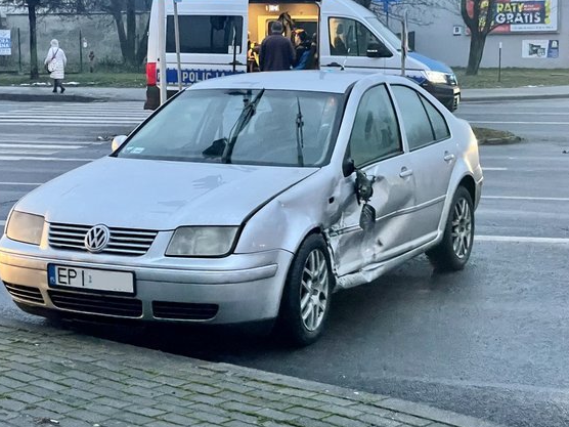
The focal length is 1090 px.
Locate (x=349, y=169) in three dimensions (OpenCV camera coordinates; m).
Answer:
(0.40, -0.27, 6.71)

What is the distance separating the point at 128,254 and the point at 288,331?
99 centimetres

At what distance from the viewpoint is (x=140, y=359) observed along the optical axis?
5647 mm

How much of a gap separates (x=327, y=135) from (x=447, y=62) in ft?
166

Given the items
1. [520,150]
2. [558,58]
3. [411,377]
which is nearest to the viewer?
[411,377]

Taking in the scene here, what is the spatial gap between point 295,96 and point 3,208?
16.9 feet

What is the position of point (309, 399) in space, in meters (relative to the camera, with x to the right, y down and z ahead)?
(0.11, 0.85, 4.96)

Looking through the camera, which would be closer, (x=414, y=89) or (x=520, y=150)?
(x=414, y=89)

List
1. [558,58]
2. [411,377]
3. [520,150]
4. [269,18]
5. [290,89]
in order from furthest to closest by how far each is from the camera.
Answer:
[558,58] > [269,18] > [520,150] > [290,89] > [411,377]

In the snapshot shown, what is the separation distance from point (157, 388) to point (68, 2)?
4335 centimetres

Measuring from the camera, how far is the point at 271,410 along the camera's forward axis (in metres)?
4.80

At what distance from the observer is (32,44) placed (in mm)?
39594

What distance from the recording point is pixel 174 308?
5.84 metres

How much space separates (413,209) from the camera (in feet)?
24.4

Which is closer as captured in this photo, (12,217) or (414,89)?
(12,217)

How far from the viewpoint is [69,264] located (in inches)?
234

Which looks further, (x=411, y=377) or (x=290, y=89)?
(x=290, y=89)

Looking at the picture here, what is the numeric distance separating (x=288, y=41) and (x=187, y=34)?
145 inches

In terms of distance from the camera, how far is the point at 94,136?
19.5 m

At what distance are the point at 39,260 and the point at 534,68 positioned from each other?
5176cm

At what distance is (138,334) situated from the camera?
657cm

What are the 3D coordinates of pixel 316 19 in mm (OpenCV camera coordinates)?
(657, -3942, 22089)

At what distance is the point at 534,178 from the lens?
13.9 metres
